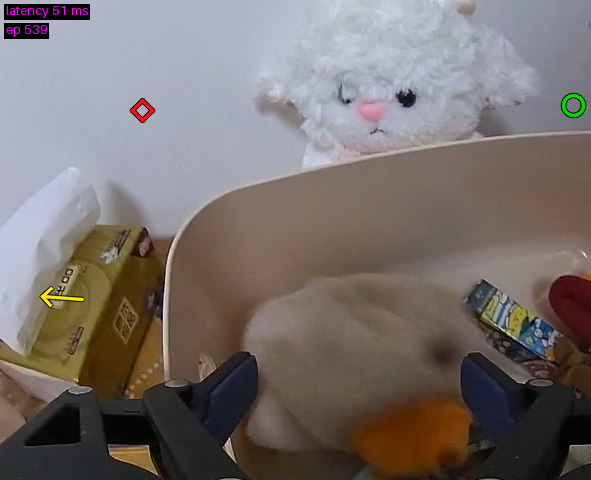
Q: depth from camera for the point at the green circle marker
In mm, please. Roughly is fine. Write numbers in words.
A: three hundred seven millimetres
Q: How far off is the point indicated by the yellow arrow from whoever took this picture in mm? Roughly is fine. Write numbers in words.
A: two hundred sixty-three millimetres
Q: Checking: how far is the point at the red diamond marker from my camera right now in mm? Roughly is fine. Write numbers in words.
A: two hundred ninety-eight millimetres
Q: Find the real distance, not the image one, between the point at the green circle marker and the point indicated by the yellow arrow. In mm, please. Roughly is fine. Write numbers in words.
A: four hundred thirty-five millimetres
